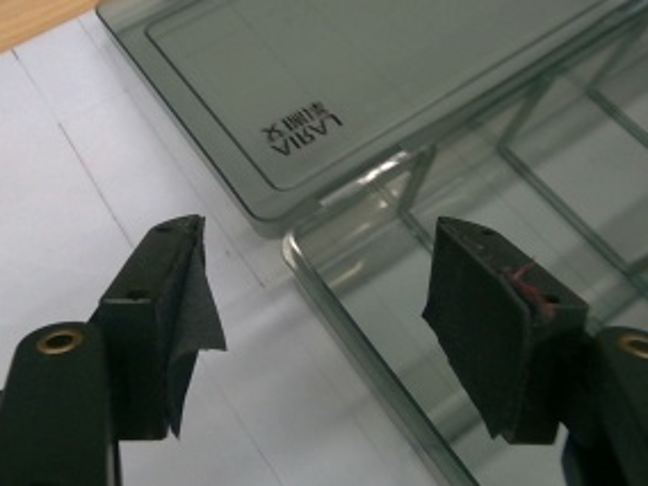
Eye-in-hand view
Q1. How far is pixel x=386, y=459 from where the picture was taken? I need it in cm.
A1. about 15 cm

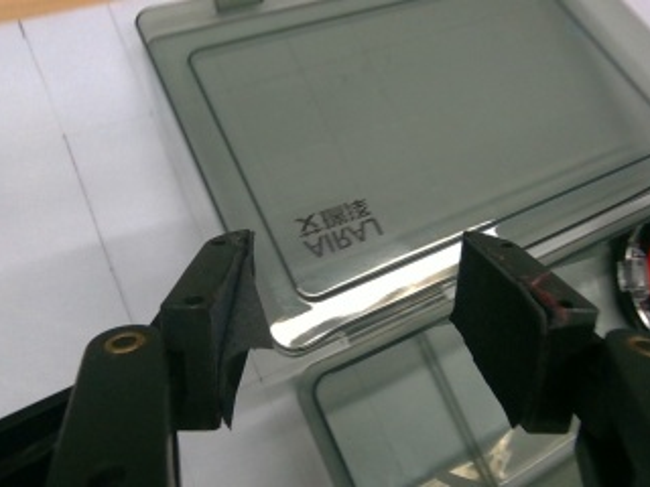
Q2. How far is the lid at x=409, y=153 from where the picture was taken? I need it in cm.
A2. about 18 cm

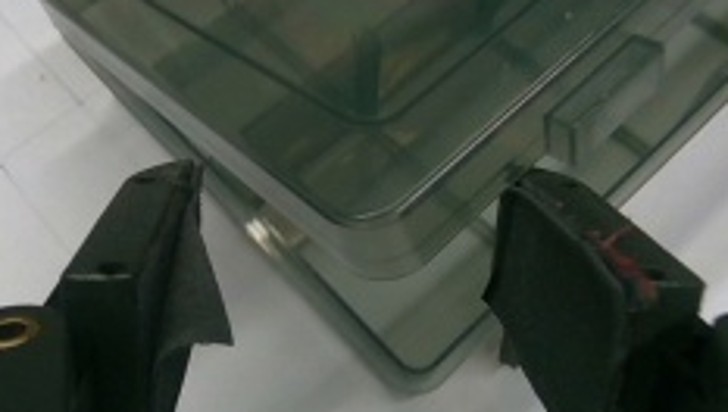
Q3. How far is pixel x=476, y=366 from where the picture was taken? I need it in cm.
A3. about 17 cm

